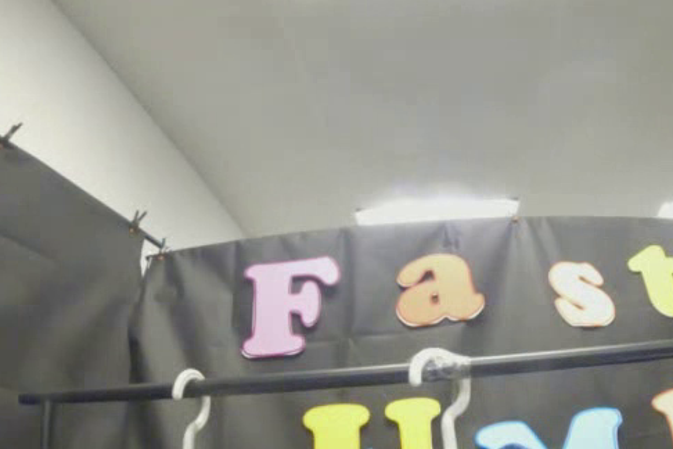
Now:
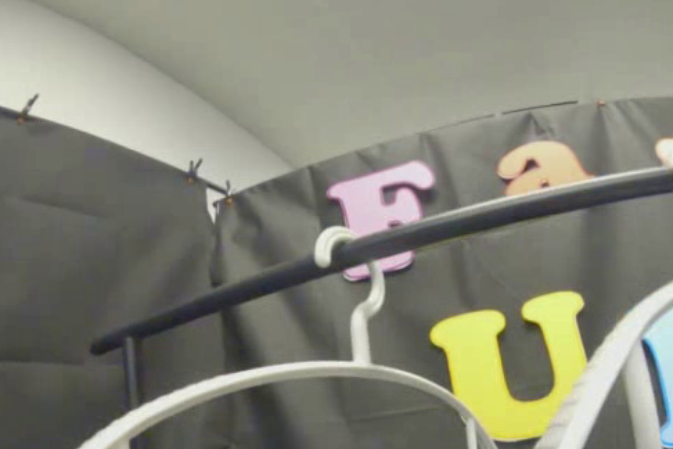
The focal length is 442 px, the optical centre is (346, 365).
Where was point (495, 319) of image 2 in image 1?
[361, 413]
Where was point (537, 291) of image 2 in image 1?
[402, 395]
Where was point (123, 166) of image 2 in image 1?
[78, 210]
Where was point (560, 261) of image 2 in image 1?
hidden
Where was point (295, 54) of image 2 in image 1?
[265, 117]
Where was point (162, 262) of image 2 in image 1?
[89, 308]
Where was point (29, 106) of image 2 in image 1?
[11, 132]
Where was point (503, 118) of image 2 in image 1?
[418, 226]
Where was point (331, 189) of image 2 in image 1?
[249, 269]
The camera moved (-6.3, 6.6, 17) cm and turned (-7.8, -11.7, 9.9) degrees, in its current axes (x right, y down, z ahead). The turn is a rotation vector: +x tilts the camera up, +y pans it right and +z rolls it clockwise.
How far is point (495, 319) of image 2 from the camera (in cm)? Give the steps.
Match in image 1: (361, 413)
Lens distortion: too large to triangulate
Depth by eye: about 90.1 cm
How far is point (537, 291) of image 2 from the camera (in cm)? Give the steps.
Match in image 1: (402, 395)
Lens distortion: too large to triangulate
Depth by eye: about 87.9 cm
